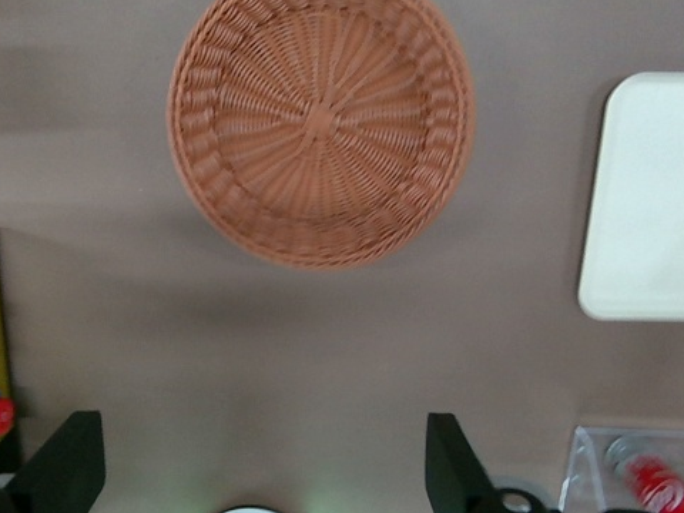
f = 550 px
[INFO] the spot at [171, 317] distance to camera (centimetres): 64
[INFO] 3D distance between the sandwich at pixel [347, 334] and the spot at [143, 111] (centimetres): no sandwich in view
[INFO] basket in frame: true
